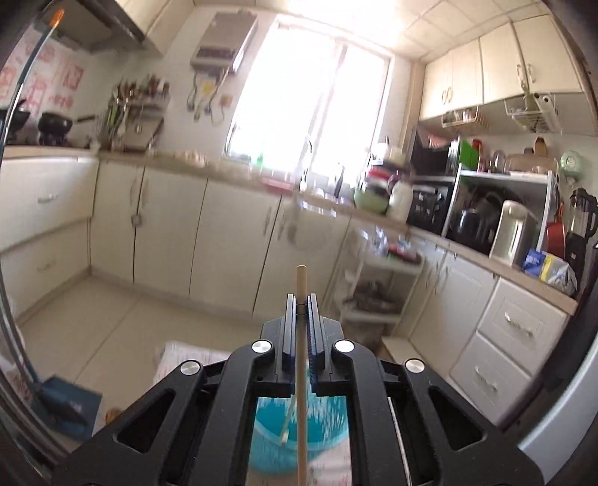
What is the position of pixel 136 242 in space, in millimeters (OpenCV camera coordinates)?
(-867, -1, 1024)

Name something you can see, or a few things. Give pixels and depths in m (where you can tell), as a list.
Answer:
- teal cut-out basket [324,423]: 0.228 m
- cluttered counter [411,224]
- wooden chopstick [301,366]

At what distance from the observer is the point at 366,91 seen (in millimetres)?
1555

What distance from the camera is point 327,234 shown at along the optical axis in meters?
1.035

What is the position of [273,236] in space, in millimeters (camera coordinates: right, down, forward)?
(-120, -34, 1117)

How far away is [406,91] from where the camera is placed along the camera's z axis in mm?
1502

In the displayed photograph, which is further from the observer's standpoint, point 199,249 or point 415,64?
point 415,64

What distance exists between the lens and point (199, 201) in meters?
1.029

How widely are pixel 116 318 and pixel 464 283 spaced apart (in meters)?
1.613

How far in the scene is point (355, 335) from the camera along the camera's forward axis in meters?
1.097

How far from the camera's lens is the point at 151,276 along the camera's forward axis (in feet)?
3.576

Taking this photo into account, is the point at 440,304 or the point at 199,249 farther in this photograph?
the point at 199,249

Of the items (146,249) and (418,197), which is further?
(418,197)

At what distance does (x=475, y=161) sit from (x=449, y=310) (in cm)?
94.7

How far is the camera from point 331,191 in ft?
5.305

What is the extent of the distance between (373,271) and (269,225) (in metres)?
0.604

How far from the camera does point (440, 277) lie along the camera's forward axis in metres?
0.897

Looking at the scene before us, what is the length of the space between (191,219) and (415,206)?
136.3cm
